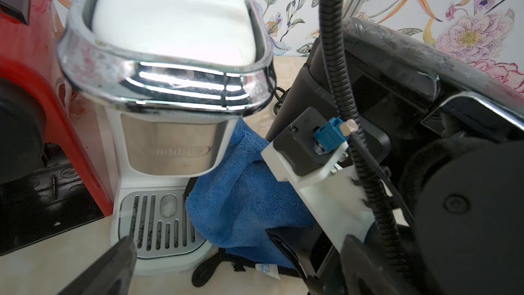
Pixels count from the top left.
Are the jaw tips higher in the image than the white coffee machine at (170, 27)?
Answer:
no
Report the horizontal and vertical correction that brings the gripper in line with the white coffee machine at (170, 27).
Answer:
30 millimetres left, then 83 millimetres up
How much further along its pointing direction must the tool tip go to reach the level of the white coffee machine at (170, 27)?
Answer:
36 millimetres
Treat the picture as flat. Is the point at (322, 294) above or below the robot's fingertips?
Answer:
below
